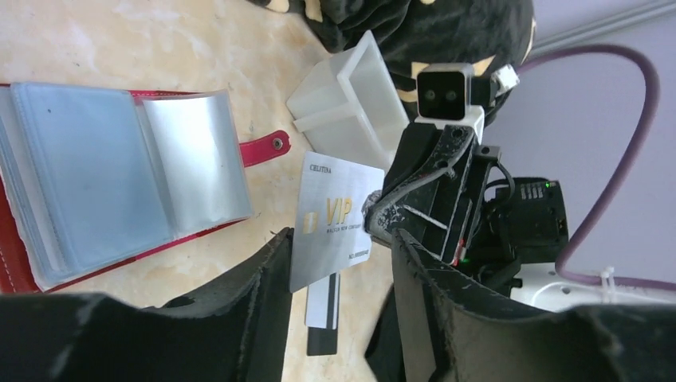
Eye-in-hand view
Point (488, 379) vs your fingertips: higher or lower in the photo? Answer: Lower.
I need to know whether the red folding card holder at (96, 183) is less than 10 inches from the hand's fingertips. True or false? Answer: True.
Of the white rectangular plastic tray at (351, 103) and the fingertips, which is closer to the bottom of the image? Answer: The fingertips.
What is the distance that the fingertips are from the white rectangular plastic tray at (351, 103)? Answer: 8.2 inches.
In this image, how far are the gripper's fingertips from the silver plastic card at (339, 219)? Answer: 0.6 inches.
